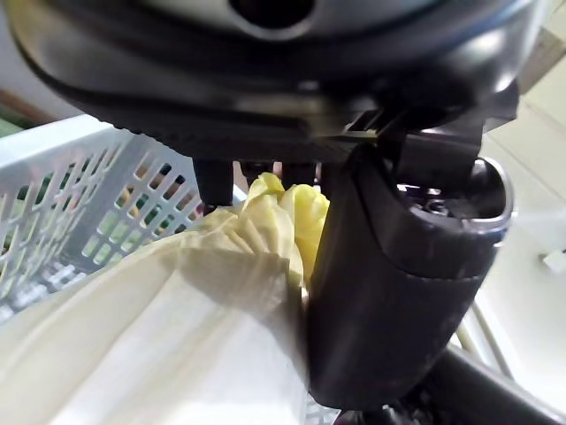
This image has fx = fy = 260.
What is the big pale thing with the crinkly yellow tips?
It looks like a napa cabbage.
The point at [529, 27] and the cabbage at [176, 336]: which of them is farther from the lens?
I'd go with the cabbage at [176, 336].
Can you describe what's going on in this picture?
A black gripper has its fingers around the yellow, leafy end of a pale cabbage. Behind it is a light blue-grey plastic basket with slotted sides, and blurry colourful things show through the slots. A pale, bright surface fills the right side of the view.
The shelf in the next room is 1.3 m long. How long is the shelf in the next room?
The shelf in the next room is 1.3 m long.
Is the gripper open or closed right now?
Partly open, with its fingers around something.
